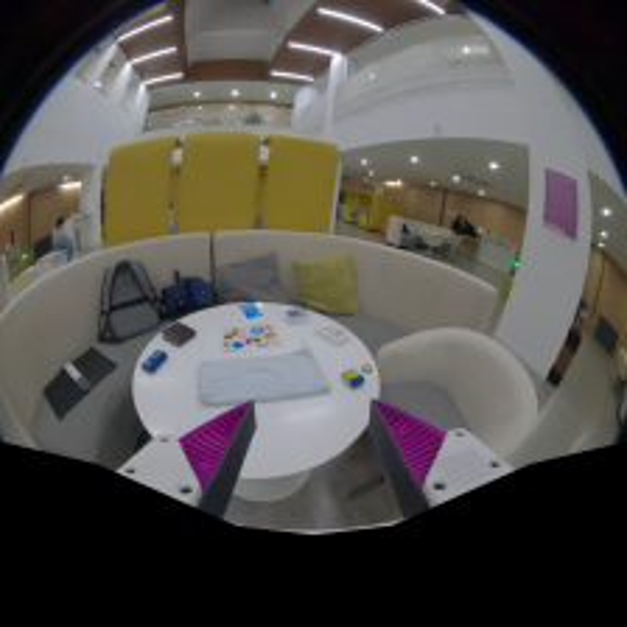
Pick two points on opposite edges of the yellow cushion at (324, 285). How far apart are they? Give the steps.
Actual span ~ 40.4 cm
Edge pixels: (298, 285), (356, 285)
Span in the image = 356 - 298 = 58 px
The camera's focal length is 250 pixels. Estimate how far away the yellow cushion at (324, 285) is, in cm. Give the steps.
Distance = focal length * actual span / span in the image = 250 * 40.4 / 58 = 174.1 cm
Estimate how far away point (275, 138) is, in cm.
142.4
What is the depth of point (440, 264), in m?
1.361
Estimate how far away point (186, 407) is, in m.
0.552
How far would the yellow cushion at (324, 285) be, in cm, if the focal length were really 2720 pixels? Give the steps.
Distance = focal length * actual span / span in the image = 2720 * 40.4 / 58 = 1894.6 cm
